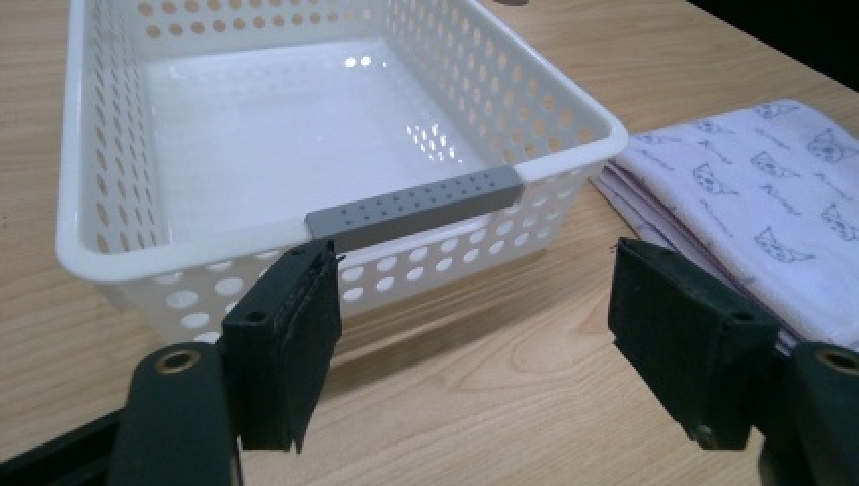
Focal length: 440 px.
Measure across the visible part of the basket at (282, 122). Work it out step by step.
Physical size ≈ 20.4 cm
Edges: (61, 171), (594, 171)
Size in pixels = 594 - 61 = 533 px
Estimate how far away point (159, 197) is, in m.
0.239
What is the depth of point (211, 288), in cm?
14.8
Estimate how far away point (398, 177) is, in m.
0.277
